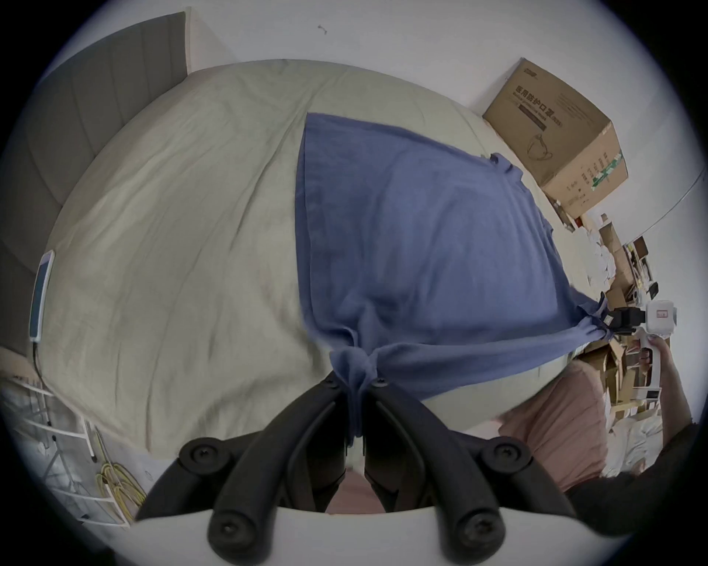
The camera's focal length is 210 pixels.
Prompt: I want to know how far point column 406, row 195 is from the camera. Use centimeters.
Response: Somewhere near 27.4 cm.

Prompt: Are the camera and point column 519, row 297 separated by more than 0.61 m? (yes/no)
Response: no

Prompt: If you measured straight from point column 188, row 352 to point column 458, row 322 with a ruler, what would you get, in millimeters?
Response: Roughly 283 mm.

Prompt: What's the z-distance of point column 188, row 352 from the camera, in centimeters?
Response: Close to 14.3 cm.

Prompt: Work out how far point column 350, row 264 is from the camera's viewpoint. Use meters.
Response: Roughly 0.213 m.

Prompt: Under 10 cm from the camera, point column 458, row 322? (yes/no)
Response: no

